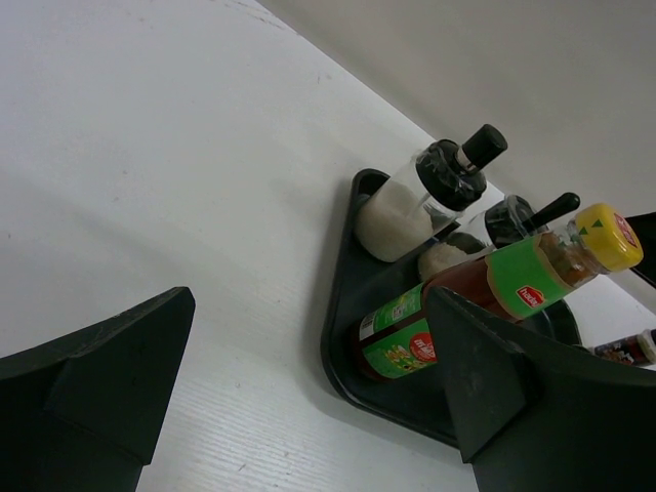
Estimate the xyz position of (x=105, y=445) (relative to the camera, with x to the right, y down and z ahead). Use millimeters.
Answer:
(-50, 45, 91)

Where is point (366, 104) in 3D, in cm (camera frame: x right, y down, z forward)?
(5.9, -19.1, 51.6)

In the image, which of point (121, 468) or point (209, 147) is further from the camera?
point (209, 147)

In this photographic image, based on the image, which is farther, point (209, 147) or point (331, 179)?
point (331, 179)

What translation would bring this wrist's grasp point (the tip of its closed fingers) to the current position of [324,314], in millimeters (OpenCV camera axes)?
(8, 32, 161)

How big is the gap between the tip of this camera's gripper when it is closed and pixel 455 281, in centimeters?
12.0

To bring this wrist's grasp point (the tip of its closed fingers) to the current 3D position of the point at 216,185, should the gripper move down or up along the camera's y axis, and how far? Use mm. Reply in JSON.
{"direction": "up", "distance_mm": 69}

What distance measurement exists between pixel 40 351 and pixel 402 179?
28.5 cm

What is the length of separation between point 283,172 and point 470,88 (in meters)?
0.337

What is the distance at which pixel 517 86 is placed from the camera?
20.77 inches

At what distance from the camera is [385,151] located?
0.484m

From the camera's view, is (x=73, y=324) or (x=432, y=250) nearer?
(x=73, y=324)

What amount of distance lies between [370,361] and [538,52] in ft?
1.478

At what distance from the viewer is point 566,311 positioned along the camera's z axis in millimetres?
494

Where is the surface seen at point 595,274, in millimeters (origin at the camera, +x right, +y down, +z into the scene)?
(133, 11, 191)

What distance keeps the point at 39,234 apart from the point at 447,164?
274 mm

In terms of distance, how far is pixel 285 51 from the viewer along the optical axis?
0.468m

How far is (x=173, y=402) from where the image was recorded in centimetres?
22.1

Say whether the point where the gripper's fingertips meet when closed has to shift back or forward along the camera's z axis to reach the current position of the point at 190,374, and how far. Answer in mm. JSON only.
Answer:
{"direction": "forward", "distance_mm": 84}

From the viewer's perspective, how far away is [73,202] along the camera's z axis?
9.65 inches

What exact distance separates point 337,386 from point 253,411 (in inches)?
2.19

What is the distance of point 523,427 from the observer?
0.260ft

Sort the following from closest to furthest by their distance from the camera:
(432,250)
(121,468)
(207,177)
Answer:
(121,468), (207,177), (432,250)

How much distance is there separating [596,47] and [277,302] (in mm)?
492

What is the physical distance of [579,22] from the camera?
1.504 feet

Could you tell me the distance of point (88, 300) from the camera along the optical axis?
223 mm

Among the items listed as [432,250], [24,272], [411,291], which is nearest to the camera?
[24,272]
